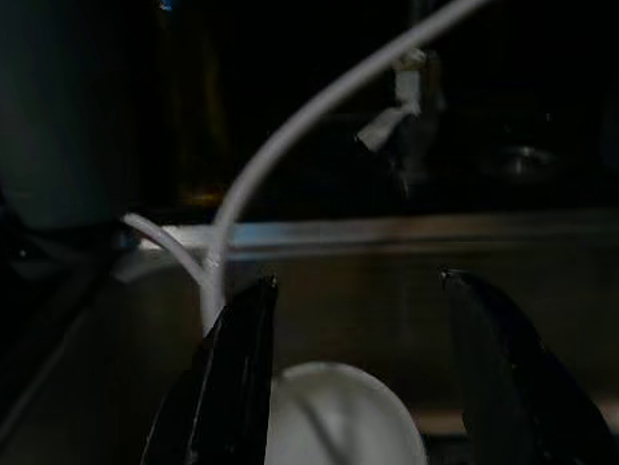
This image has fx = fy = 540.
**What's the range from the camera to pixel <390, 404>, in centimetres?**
41 cm, roughly.

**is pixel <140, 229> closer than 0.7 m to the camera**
Yes

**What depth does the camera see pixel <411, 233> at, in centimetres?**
That's 44 cm.

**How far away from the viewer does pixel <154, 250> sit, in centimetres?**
Maybe 43 cm.

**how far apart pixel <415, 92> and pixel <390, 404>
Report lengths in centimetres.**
About 23 cm apart.

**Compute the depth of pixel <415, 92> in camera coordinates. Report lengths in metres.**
0.41 m, roughly.

